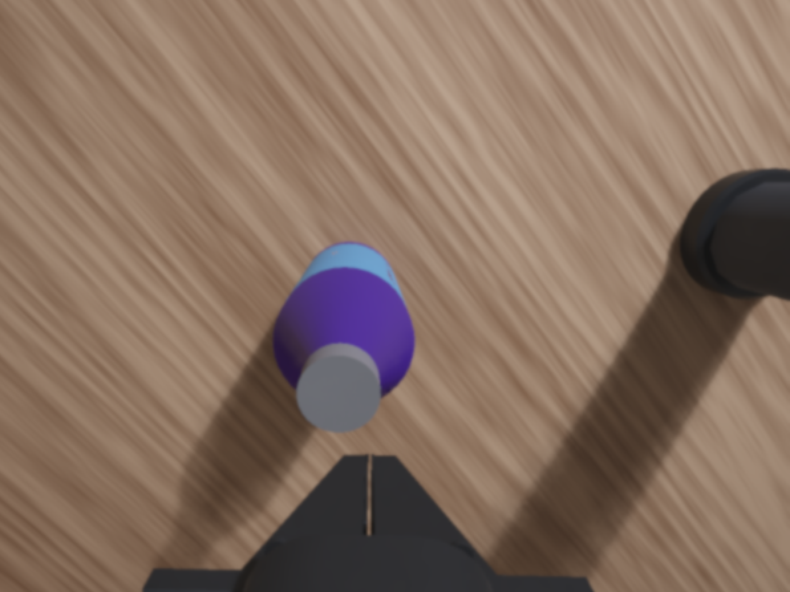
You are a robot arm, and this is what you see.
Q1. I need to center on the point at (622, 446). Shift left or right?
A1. right

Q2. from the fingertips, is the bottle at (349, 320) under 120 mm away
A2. Yes

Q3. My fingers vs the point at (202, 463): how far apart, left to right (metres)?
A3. left 0.138

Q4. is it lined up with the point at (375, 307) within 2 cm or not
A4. No

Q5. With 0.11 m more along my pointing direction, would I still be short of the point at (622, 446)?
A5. Yes

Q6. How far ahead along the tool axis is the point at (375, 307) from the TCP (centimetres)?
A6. 7.1

